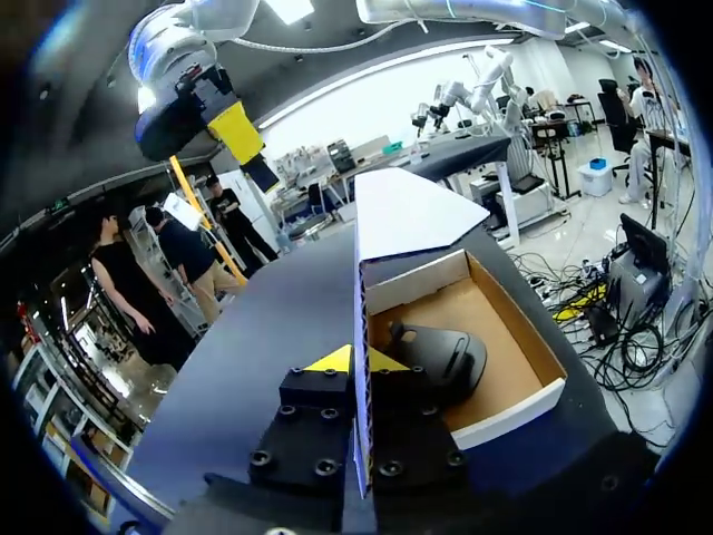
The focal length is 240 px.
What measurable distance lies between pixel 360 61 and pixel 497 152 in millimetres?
3983

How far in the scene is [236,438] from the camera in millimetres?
189

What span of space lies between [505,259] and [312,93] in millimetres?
4856

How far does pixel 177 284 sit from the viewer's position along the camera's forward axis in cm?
254.6

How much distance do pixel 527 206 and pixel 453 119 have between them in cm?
315.3

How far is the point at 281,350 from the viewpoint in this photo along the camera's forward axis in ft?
1.035

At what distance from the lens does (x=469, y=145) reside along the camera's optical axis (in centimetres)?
120.5

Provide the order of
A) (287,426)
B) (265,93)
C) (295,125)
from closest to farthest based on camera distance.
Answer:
(287,426)
(265,93)
(295,125)

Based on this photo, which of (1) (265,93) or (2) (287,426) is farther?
(1) (265,93)

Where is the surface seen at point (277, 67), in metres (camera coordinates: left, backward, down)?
(1.527, -3.136, -3.688)

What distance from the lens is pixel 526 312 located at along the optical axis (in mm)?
183

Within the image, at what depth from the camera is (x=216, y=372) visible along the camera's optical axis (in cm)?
33.2

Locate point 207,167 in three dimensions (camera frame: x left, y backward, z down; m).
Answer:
(3.285, -4.079, -2.051)

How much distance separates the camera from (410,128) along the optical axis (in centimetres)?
409.5

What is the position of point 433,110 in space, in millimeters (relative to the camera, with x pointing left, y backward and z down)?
(-455, -1159, -910)

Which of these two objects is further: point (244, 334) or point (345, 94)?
point (345, 94)

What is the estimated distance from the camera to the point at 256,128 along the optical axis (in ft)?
13.275

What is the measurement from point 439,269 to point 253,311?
0.418 meters

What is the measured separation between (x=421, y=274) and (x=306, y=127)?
5.014m

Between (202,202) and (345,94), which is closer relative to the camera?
(202,202)

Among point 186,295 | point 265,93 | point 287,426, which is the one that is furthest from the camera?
point 265,93

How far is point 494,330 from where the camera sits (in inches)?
7.35

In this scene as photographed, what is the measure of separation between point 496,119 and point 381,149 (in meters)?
3.149
